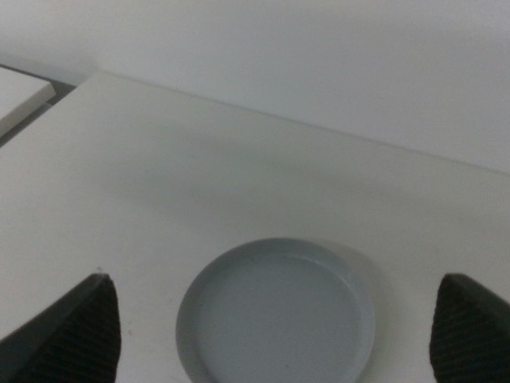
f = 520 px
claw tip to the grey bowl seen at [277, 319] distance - 41 cm
